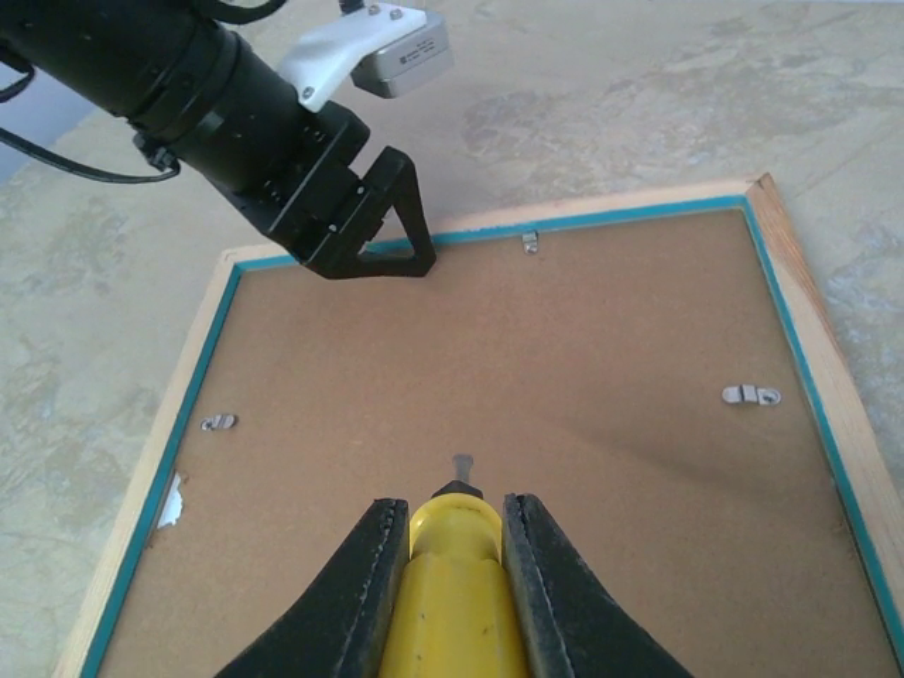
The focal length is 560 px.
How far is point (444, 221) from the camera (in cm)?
33.9
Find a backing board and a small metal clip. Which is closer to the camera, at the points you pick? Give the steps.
Backing board: pixel (572, 366), depth ≈ 26.6 cm
Small metal clip: pixel (745, 394), depth ≈ 23.5 cm
Depths: 23.5 < 26.6
Answer: small metal clip
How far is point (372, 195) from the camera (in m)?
0.246
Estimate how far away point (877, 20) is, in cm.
37.1
